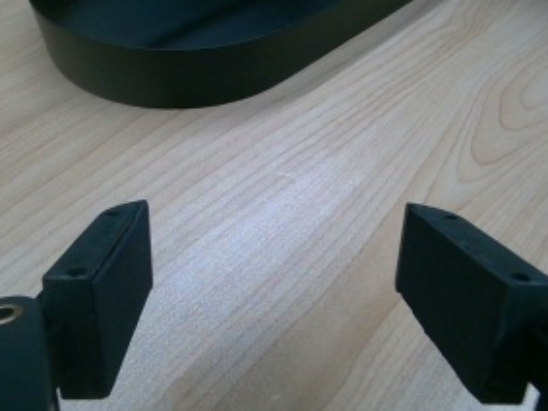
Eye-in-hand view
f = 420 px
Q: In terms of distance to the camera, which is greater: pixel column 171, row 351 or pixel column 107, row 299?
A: pixel column 171, row 351
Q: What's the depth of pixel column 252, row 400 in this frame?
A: 11.9 cm
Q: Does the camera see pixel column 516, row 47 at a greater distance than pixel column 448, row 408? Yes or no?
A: yes
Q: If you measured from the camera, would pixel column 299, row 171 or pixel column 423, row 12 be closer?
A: pixel column 299, row 171
